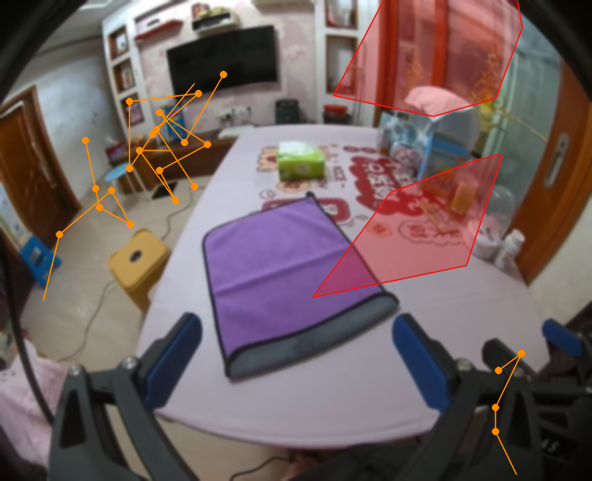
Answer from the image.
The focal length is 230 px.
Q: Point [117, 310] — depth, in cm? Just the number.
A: 115.9
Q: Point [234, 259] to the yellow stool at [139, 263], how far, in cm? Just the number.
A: 70.3
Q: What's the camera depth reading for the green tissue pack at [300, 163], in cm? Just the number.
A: 60.5
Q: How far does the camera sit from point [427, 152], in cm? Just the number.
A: 52.8
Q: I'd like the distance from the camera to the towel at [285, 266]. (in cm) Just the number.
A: 42.9
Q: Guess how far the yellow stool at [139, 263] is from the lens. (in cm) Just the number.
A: 84.7
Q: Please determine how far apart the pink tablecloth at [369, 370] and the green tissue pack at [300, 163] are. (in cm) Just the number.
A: 53.4
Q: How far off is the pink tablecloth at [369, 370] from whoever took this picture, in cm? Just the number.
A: 29.7
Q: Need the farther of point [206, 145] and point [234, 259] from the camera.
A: point [206, 145]
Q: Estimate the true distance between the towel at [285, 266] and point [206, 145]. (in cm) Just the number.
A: 199.5
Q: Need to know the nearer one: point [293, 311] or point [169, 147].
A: point [293, 311]
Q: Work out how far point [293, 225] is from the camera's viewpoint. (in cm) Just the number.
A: 50.2
